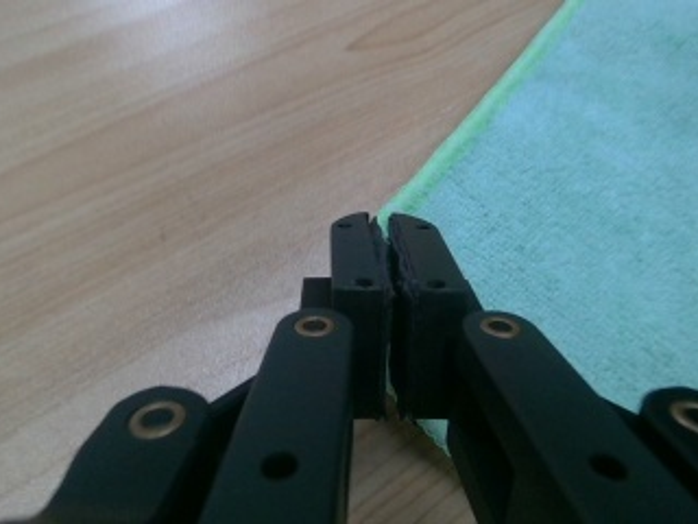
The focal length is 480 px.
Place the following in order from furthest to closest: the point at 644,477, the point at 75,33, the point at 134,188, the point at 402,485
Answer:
the point at 75,33 → the point at 134,188 → the point at 402,485 → the point at 644,477

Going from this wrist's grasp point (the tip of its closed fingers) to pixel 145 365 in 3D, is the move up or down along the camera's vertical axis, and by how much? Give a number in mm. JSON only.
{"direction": "down", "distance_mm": 22}

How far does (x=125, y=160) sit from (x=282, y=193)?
44 mm

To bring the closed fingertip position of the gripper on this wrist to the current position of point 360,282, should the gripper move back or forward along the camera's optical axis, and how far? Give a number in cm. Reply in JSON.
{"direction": "back", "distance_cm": 3.0}

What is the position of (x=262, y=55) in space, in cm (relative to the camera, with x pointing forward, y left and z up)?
(15.0, 2.7, 6.5)

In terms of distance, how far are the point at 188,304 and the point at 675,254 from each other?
0.121 meters

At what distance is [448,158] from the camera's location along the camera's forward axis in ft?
0.455

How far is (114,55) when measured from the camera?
14.5 cm

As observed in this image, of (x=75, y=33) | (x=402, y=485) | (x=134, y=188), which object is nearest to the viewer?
(x=402, y=485)

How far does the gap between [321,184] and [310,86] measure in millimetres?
36

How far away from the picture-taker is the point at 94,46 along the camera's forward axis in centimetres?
14.6

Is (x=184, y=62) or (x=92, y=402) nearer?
(x=92, y=402)

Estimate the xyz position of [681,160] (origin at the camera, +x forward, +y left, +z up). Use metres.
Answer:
(0.137, -0.097, 0.030)

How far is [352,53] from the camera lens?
153 millimetres

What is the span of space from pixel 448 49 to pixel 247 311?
0.110 metres

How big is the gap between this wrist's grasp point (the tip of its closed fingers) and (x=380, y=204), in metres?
0.026

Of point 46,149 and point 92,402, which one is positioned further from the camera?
point 46,149

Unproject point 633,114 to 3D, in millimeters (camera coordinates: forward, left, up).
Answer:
(147, -89, 46)

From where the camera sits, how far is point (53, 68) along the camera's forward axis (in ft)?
0.464

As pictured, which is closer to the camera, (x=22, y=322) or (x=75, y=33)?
(x=22, y=322)

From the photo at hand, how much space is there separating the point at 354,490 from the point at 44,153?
0.119 m

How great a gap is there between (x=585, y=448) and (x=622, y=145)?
11.6 centimetres

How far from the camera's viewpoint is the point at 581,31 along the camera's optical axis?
16.6 centimetres

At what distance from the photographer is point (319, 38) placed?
0.509 feet

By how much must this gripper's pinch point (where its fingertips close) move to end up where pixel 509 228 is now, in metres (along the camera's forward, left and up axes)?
(0.006, -0.030, 0.010)

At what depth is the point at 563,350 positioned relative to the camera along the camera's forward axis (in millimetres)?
101

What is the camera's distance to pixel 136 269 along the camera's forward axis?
0.385 ft
